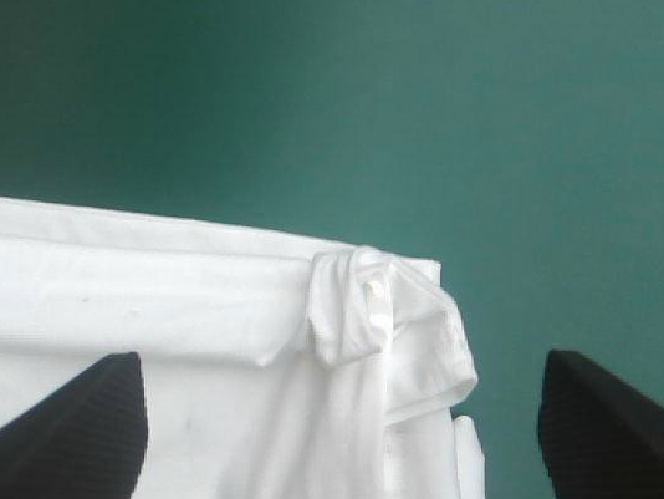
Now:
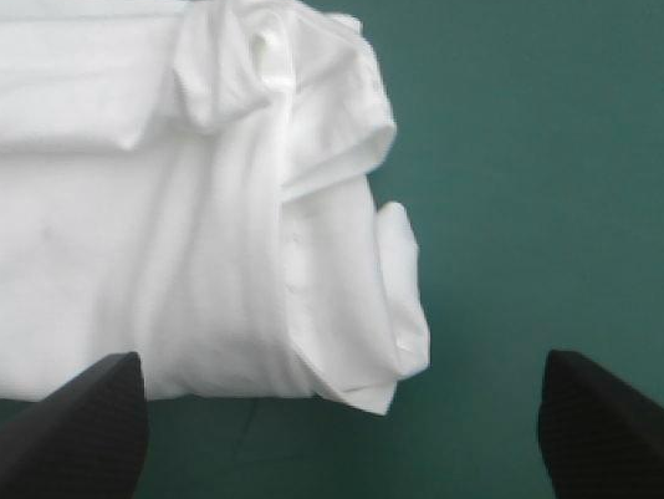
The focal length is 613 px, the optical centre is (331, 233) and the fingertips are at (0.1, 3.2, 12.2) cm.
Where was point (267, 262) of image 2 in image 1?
[372, 478]
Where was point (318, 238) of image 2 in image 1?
[407, 452]
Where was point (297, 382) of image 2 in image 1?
out of view
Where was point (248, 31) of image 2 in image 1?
[361, 283]
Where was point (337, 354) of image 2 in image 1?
out of view
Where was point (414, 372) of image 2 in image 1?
out of view
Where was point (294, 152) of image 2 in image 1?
[393, 383]
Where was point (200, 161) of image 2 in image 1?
[316, 379]
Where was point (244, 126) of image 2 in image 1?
[355, 359]
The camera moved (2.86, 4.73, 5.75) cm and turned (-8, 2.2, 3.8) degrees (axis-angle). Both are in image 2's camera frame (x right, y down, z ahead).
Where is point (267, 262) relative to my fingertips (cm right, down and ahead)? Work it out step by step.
In image 1: (372, 478)
Lens distortion: small
Corrected for the turn = (372, 478) rotated by (8, -2.2, -3.8) degrees = (360, 381)
Shift in y = 381 − 262 = 119 px
Pixels from centre = 381 − 233 = 148 px
Depth = (focal length × move down − pixels from centre × move ahead) ÷ shift = (613 × 4.73 − 148 × 5.75) ÷ 119 = (2899.49 − 851) ÷ 119 = 2048.49 ÷ 119 = 17.2 cm
Right of the camera = (x − centre x) × depth ÷ focal length = (267 − 331) × 17.2 ÷ 613 = -1.8 cm
Down from the camera = (y − centre y) × depth ÷ focal length = (262 − 233) × 17.2 ÷ 613 = 0.8 cm
From the fingertips = (right, down, depth) − fingertips = (-1.8, 0.8, 17.2) − (0.1, 3.2, 12.2) = (-1.9, -2.4, 5.0) cm
Between the fingers? no
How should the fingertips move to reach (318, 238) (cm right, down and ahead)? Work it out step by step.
In image 1: (407, 452)
Lens distortion: small
Corrected for the turn = (407, 452) rotated by (8, -2.2, -3.8) degrees = (392, 354)
Shift in y = 354 − 238 = 116 px
Pixels from centre = 354 − 233 = 121 px
Depth = (focal length × move down − pixels from centre × move ahead) ÷ shift = (613 × 4.73 − 121 × 5.75) ÷ 116 = (2899.49 − 695.75) ÷ 116 = 2203.74 ÷ 116 = 19.0 cm
Right of the camera = (x − centre x) × depth ÷ focal length = (318 − 331) × 19.0 ÷ 613 = -0.4 cm
Down from the camera = (y − centre y) × depth ÷ focal length = (238 − 233) × 19.0 ÷ 613 = 0.2 cm
From the fingertips = (right, down, depth) − fingertips = (-0.4, 0.2, 19.0) − (0.1, 3.2, 12.2) = (-0.5, -3.0, 6.8) cm
Between the fingers? no
